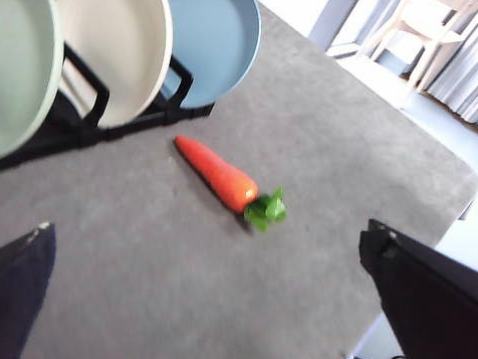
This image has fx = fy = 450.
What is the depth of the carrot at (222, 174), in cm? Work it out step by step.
Physical size ≈ 17.9 cm
Opposite edges: (174, 140), (282, 217)
Size in pixels = √((282 - 174)² + (217 - 140)²) = 133 px
Distance = focal length × physical size / size in pixels = 450 × 17.9 / 133 = 60.6 cm
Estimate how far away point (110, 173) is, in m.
0.54
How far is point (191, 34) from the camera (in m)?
0.67
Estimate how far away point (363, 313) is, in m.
0.52
